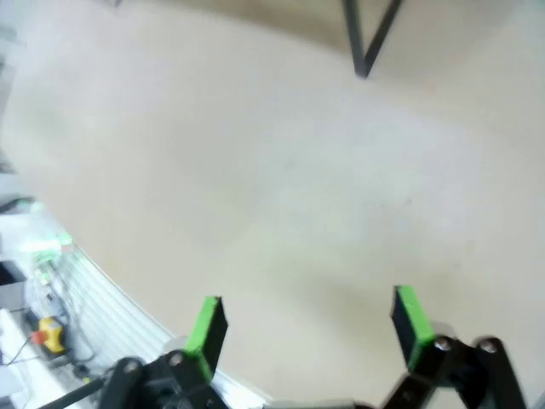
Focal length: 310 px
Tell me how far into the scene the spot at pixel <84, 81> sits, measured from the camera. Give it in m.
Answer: 0.432
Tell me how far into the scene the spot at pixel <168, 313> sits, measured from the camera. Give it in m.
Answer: 0.374
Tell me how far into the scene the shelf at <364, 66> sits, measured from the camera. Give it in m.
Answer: 0.259
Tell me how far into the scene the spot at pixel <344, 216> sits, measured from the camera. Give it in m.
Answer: 0.288
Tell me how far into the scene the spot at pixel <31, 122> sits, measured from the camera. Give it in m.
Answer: 0.516
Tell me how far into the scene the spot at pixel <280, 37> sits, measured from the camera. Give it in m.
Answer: 0.301
